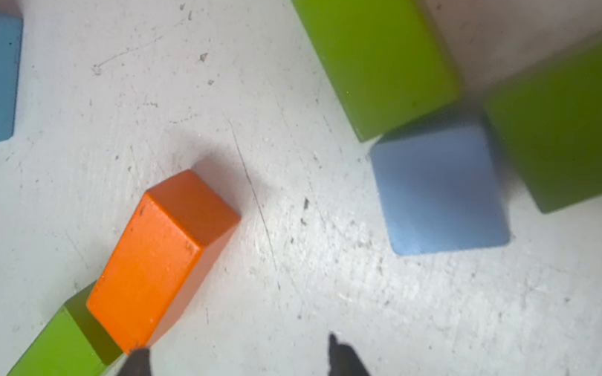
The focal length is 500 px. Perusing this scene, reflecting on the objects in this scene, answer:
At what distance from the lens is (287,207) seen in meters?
0.192

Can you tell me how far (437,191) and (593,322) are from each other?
0.067 metres

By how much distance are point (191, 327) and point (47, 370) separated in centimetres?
6.2

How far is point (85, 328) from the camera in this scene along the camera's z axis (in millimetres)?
206

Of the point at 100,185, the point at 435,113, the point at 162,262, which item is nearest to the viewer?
the point at 435,113

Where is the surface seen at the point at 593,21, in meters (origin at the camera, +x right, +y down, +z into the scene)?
(0.080, -0.044, 0.142)

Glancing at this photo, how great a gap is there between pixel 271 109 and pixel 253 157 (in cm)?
1.9

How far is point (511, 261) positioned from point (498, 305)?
14 mm

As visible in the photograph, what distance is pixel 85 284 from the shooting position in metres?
0.240

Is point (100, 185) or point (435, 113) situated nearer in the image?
point (435, 113)

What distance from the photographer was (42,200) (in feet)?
0.786

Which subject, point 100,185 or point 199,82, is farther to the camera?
point 100,185

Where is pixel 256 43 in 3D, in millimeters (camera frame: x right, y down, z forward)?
(-17, -51, 180)

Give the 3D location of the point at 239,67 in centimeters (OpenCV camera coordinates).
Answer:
(-2.4, -4.3, 18.4)

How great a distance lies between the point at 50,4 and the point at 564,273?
0.222 metres

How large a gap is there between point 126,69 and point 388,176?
0.123 m

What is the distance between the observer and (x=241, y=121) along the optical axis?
0.190 metres

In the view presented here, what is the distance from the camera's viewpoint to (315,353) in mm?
204

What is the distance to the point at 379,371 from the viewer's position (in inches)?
7.71

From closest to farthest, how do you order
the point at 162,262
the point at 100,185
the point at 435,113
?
the point at 435,113, the point at 162,262, the point at 100,185

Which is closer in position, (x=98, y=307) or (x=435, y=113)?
(x=435, y=113)

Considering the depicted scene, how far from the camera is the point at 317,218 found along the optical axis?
0.189 meters

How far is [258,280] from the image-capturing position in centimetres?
20.5
